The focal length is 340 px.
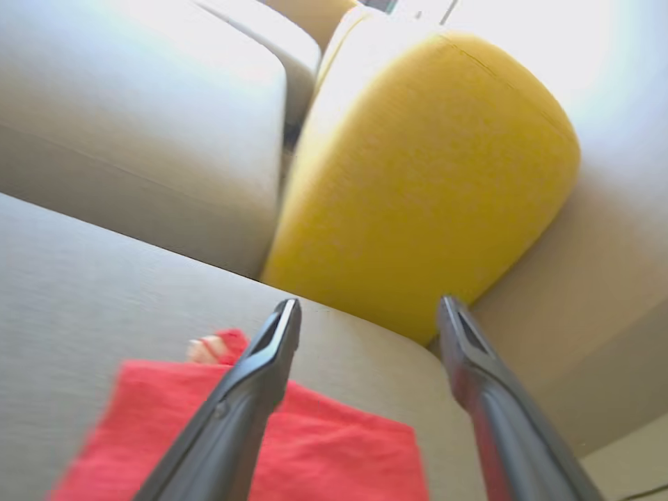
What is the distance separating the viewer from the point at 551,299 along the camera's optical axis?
426mm

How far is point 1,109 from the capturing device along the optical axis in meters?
0.428

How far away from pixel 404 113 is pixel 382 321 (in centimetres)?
29.1

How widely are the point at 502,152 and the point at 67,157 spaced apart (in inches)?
20.74

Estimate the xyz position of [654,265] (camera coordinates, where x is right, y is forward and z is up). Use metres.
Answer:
(0.341, 0.331, -0.014)

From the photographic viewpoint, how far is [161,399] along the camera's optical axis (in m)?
0.220

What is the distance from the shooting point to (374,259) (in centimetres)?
47.0

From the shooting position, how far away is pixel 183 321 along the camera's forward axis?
302 millimetres

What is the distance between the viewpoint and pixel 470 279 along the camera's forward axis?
47.4 cm

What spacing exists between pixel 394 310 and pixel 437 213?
162mm

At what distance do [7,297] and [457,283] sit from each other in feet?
1.529

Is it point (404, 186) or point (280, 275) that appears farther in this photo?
point (280, 275)

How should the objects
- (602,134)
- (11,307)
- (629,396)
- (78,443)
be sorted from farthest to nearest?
(602,134) > (629,396) > (11,307) > (78,443)

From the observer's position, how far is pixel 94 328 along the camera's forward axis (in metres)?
0.256

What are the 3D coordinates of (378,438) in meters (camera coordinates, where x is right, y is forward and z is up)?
(0.039, 0.288, -0.166)

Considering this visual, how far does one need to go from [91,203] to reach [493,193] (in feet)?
1.646

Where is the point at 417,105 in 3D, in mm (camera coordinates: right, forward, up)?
(96, 398, 165)

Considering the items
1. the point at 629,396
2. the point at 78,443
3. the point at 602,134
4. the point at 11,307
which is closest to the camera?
the point at 78,443

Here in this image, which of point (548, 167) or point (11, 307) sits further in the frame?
point (548, 167)

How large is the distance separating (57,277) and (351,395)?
270mm

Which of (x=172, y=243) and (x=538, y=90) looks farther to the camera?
(x=172, y=243)

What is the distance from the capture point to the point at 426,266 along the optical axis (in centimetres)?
46.6

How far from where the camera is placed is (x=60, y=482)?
17.6 cm
